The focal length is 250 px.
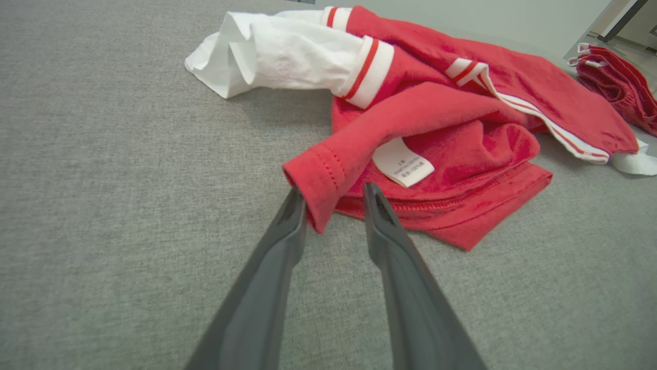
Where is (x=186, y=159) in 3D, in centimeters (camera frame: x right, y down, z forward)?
(-7.5, -0.9, 13.1)

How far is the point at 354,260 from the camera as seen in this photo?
12.2cm

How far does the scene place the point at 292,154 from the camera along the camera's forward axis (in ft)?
0.483

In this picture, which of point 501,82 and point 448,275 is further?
point 501,82

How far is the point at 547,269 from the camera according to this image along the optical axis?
0.477ft

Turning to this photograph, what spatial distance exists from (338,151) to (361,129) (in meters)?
0.017

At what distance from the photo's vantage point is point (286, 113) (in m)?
0.166

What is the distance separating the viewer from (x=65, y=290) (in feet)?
0.294

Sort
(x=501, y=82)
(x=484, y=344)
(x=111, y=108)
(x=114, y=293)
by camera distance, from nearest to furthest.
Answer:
(x=114, y=293) < (x=484, y=344) < (x=111, y=108) < (x=501, y=82)

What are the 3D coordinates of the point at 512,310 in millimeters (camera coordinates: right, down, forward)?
(98, 71, 128)

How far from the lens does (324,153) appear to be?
0.334 feet

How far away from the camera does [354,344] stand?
104 mm

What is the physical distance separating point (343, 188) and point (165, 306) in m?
0.084

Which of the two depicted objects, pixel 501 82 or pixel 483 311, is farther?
pixel 501 82

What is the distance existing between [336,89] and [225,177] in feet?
0.249

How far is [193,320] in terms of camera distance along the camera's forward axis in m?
0.095

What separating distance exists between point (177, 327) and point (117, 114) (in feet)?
0.398

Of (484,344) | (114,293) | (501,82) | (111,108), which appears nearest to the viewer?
(114,293)

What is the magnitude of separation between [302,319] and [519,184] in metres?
0.150

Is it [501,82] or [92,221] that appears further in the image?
[501,82]

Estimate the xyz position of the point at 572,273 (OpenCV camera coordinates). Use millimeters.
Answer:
(154, 62, 149)

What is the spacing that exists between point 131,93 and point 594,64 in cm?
55.0

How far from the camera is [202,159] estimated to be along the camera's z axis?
0.133m
